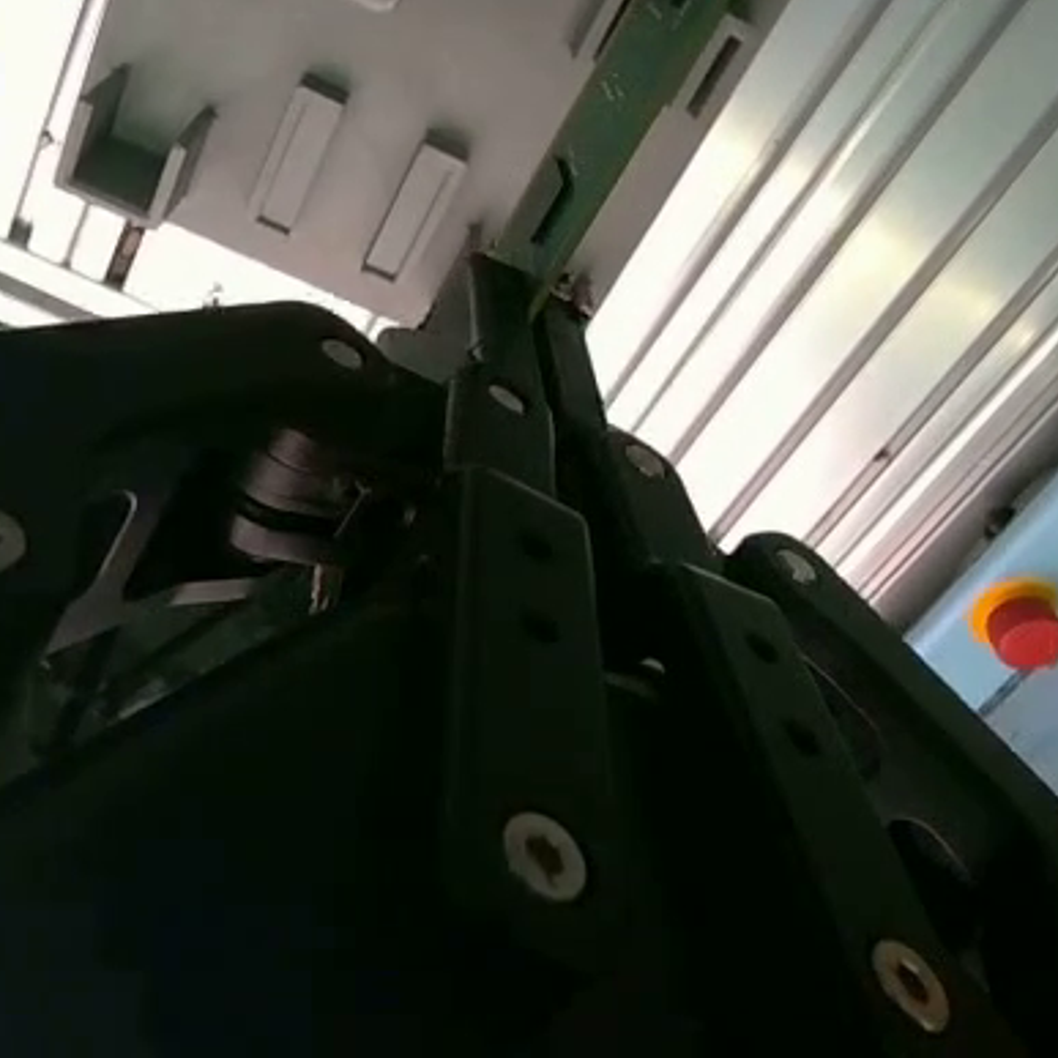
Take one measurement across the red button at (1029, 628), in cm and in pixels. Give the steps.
True size ≈ 2.9 cm
Opposite edges: (1029, 597), (1029, 668)
Size in the image = 668 − 597 = 71 px
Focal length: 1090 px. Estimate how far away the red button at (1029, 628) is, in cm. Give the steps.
Distance from the camera = focal length × true size / size in the image = 1090 × 2.9 / 71 = 44.5 cm
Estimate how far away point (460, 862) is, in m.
0.06
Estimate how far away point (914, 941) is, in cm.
6.8
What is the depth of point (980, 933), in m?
0.09
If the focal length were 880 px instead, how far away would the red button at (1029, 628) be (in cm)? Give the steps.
Distance from the camera = focal length × true size / size in the image = 880 × 2.9 / 71 = 35.9 cm
